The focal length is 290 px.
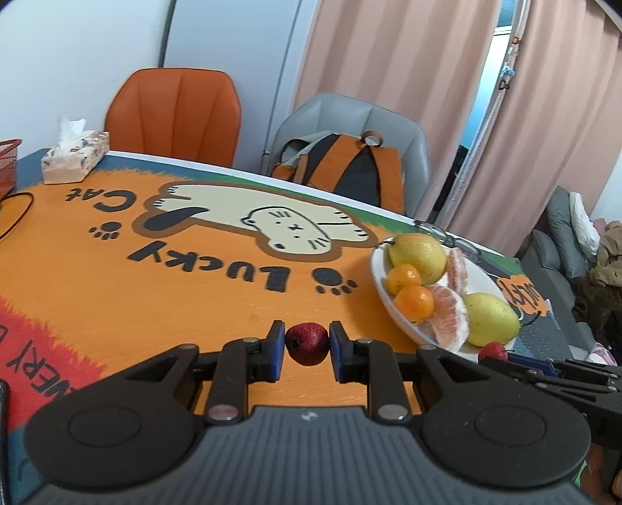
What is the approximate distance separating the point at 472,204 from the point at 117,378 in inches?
73.70

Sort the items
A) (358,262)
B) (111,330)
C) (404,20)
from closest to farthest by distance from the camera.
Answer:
(111,330), (358,262), (404,20)

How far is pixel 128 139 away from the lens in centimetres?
76.6

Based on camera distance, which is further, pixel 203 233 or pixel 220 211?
pixel 220 211

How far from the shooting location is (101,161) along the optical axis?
1.412 ft

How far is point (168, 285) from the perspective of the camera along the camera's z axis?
10.25 inches

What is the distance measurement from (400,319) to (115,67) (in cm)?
103.4

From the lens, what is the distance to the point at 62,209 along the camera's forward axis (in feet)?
0.97

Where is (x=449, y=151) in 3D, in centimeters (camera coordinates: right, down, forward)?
(80.7, -61.2, 142.5)

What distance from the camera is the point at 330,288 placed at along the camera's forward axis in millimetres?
318

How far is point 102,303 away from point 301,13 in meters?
1.05

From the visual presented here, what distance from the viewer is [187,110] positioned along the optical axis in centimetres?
84.4

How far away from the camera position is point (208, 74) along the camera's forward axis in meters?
0.83

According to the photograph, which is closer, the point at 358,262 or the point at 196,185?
the point at 358,262

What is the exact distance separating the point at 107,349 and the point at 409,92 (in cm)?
158.6

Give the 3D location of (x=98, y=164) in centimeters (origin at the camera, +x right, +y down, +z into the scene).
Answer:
(-39.9, -17.9, 42.1)

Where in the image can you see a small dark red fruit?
(307, 343)

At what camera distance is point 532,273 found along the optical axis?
1574mm
